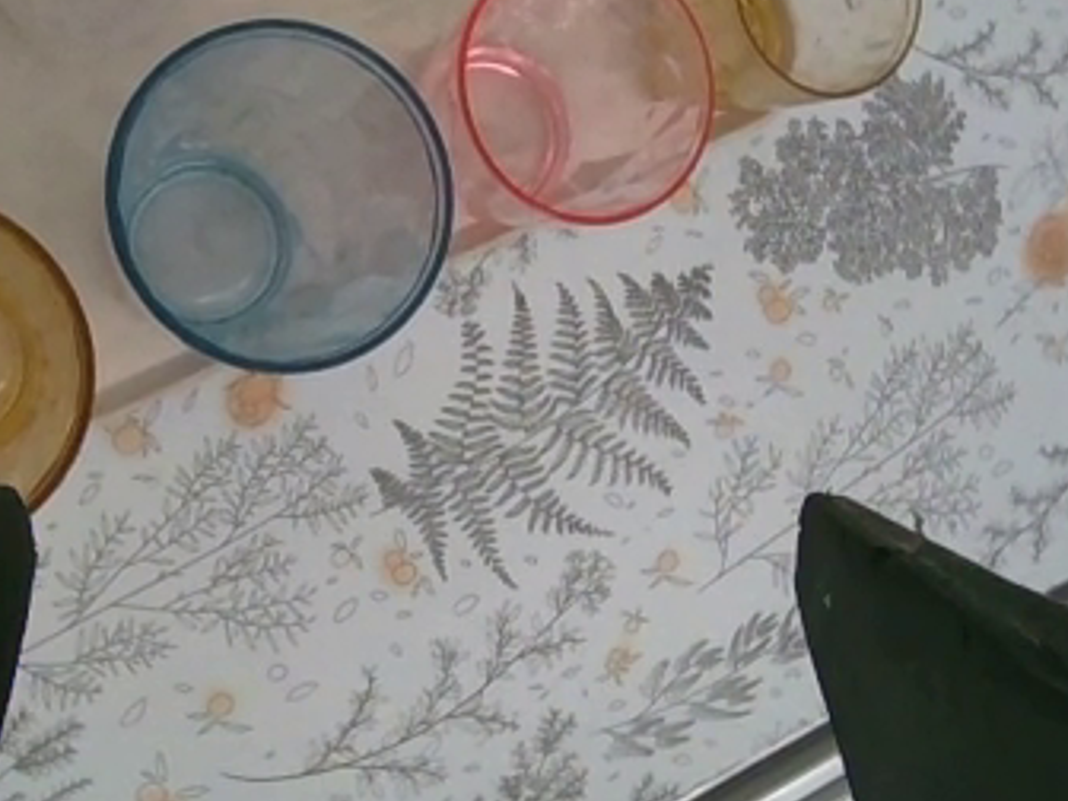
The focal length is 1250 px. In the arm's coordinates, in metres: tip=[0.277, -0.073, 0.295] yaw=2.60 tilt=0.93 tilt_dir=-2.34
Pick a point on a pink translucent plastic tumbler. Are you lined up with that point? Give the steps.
Pink translucent plastic tumbler: pixel (570, 93)
Where the gripper would land if lowered straight down: (176, 437)
Offset right in the picture ≈ 0.136 m
Offset up in the picture ≈ 0.121 m
Picture right, in the arm's axes = (cos(yaw), sin(yaw)) = (cos(2.60), sin(2.60)) = (-0.857, 0.516)
Picture up, in the arm's axes = (-sin(yaw), cos(yaw)) = (-0.516, -0.857)
Move = offset right × picture right + offset up × picture up = 0.136 × (-0.857, 0.516) + 0.121 × (-0.516, -0.857) = (-0.179, -0.034) m
Goal = tip + move = (0.277, -0.073) + (-0.179, -0.034) = (0.098, -0.107) m
Distance to move = √((-0.179)² + (-0.034)²) = 0.182 m
Lined up (within 0.02 m)? 0.182 ≥ 0.02, so no
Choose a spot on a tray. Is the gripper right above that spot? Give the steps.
Tray: pixel (11, 109)
Where the gripper would land if lowered straight down: (176, 437)
Offset right in the picture ≈ -0.056 m
Offset up in the picture ≈ 0.108 m
Picture right, in the arm's axes = (cos(yaw), sin(yaw)) = (cos(2.60), sin(2.60)) = (-0.857, 0.516)
Picture up, in the arm's axes = (-sin(yaw), cos(yaw)) = (-0.516, -0.857)
Move = offset right × picture right + offset up × picture up = -0.056 × (-0.857, 0.516) + 0.108 × (-0.516, -0.857) = (-0.008, -0.121) m
Goal = tip + move = (0.277, -0.073) + (-0.008, -0.121) = (0.269, -0.194) m
Distance to move = √((-0.008)² + (-0.121)²) = 0.121 m
Lined up (within 0.02 m)? 0.121 ≥ 0.02, so no
